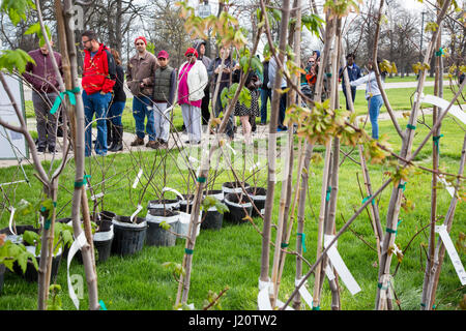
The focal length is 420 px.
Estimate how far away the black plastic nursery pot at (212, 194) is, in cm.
471.3
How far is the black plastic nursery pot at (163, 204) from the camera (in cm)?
423.4
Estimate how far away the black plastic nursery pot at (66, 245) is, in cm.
335.9
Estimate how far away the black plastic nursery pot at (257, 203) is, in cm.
479.3
